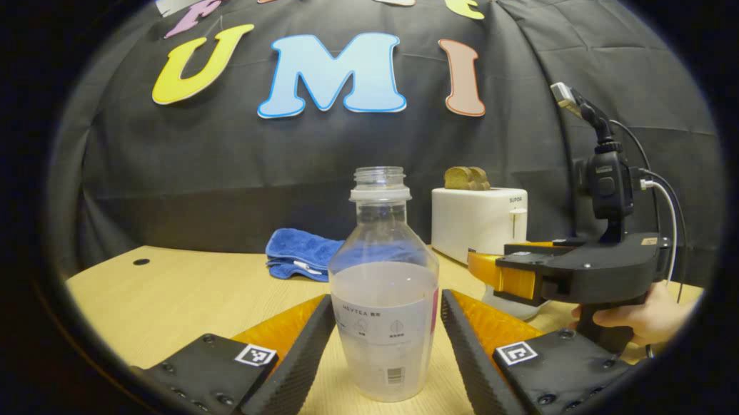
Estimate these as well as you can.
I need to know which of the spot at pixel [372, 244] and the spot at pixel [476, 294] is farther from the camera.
The spot at pixel [476, 294]
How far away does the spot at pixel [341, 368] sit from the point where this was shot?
Around 185 millimeters
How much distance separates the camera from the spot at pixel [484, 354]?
Around 67 millimeters
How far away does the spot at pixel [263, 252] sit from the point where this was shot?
Around 537 millimeters
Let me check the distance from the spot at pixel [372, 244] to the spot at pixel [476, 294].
Around 303 millimeters
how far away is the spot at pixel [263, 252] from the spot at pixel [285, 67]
Around 551 millimeters
